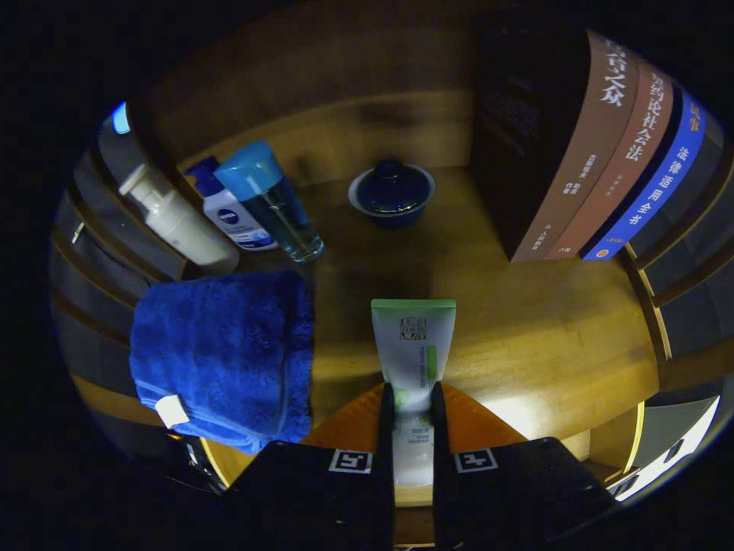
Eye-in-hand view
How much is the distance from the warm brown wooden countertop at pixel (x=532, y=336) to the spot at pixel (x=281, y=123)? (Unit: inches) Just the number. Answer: 13.1
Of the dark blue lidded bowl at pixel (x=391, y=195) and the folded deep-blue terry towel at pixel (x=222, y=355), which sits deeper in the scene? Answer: dark blue lidded bowl
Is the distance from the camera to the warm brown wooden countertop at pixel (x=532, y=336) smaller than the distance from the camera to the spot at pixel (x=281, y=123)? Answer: yes
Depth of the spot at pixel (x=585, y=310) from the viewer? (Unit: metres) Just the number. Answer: 0.156
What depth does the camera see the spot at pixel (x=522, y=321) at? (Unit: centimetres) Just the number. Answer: 17.0
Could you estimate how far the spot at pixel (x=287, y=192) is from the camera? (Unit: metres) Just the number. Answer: 0.172
